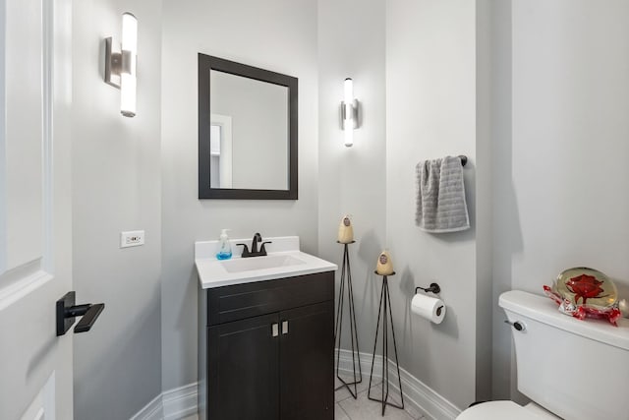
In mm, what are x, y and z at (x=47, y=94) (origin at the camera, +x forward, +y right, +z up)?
(493, -505, 218)

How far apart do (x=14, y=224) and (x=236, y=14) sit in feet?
6.15

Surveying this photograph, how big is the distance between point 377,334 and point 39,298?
1839mm

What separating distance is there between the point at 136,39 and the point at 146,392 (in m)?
1.82

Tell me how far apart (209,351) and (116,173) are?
939 millimetres

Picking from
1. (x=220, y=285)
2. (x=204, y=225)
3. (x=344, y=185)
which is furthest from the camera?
(x=344, y=185)

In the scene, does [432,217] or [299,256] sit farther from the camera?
[299,256]

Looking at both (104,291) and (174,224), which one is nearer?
(104,291)

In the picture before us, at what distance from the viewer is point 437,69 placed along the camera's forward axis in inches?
56.2

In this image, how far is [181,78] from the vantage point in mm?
1565

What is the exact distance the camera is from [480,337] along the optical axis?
4.20 feet

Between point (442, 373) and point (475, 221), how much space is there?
857 millimetres

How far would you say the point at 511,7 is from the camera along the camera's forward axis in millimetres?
1246

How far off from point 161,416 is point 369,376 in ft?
4.37

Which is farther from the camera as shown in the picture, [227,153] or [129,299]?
[227,153]

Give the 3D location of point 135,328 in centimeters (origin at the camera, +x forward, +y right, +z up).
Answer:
(135, -93, -61)

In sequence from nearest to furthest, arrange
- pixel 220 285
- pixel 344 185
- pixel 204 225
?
pixel 220 285, pixel 204 225, pixel 344 185

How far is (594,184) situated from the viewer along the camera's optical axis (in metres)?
1.01

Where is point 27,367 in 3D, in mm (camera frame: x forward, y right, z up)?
(404, -446, -244)

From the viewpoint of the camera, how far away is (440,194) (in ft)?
4.33

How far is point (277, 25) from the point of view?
1.85 metres

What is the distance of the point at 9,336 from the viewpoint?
1.18 ft

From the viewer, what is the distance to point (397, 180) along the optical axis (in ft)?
5.55
